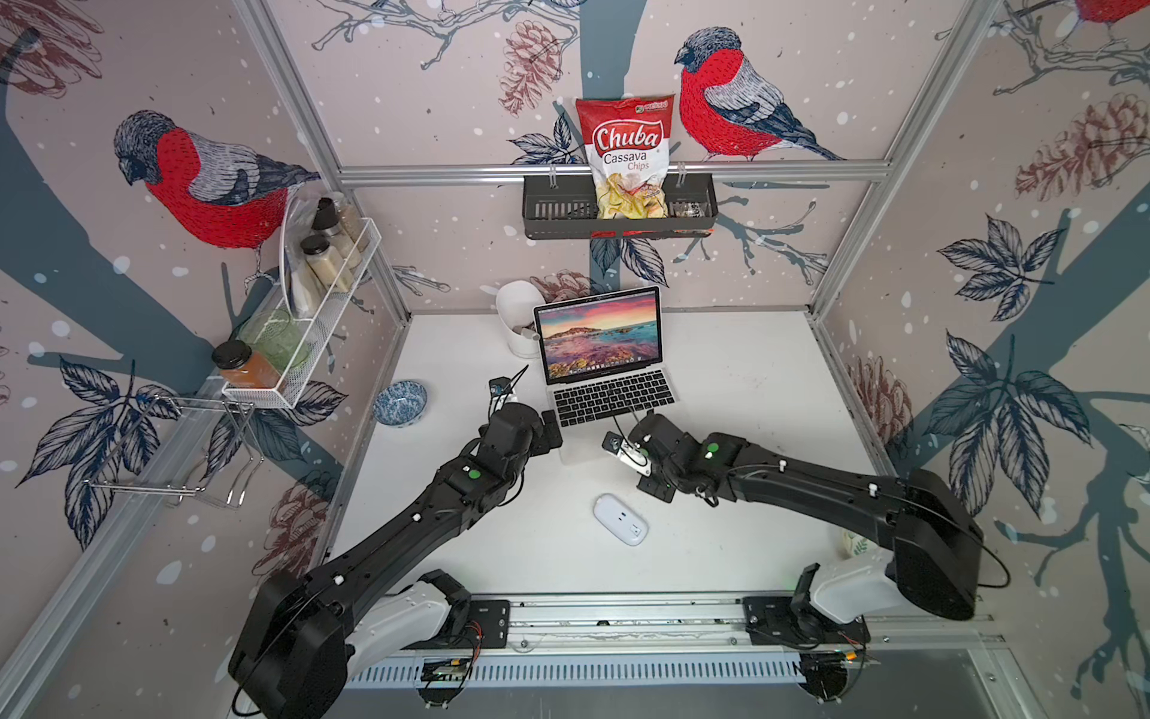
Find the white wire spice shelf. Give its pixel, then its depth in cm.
(325, 245), 76.7 cm
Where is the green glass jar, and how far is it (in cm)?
(286, 344), 67.8 cm
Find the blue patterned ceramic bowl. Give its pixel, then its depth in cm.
(401, 403), 103.3 cm
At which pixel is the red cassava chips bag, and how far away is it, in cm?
(629, 156), 84.1 cm
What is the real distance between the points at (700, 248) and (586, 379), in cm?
46.5
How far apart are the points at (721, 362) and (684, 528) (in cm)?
43.2
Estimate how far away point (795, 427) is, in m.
1.01
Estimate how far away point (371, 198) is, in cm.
100.5
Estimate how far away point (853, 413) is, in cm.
104.6
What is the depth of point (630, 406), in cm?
102.5
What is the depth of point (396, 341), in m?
1.24
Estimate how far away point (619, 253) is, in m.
1.17
